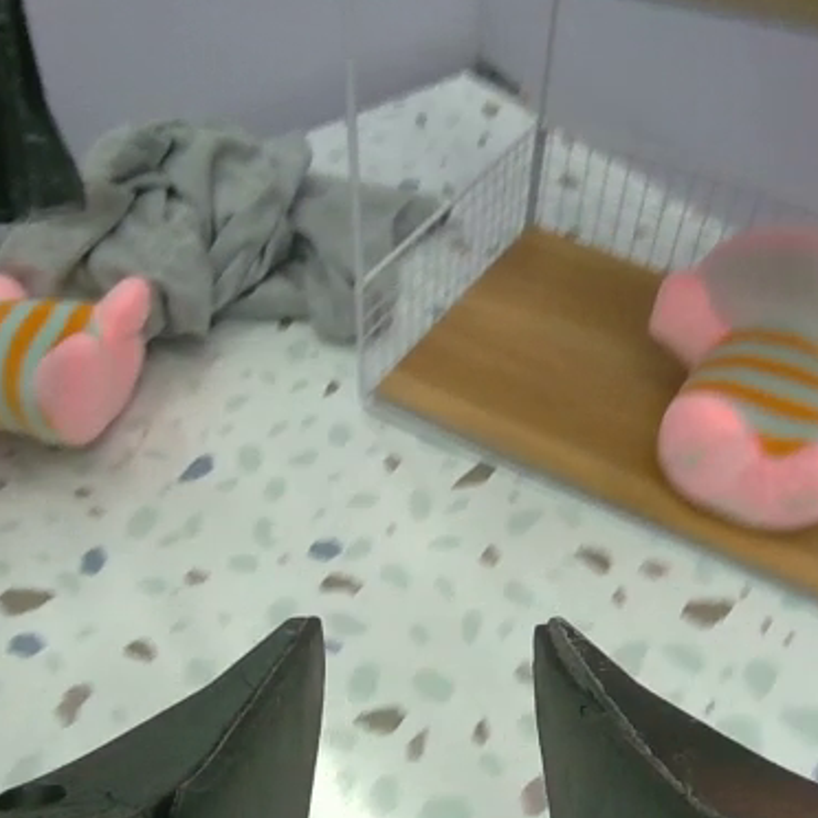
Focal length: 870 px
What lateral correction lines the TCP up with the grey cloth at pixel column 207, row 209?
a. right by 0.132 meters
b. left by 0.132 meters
b.
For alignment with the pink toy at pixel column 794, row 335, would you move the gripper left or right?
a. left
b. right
b.
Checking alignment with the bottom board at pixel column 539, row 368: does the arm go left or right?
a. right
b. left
a.
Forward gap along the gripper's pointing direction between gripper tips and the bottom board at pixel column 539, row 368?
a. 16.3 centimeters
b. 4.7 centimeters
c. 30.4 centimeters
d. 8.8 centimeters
c.
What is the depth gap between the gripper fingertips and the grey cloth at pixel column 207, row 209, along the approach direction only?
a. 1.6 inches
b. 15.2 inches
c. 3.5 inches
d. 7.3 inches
b.
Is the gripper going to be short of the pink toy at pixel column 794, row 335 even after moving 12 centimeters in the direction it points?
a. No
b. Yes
b.
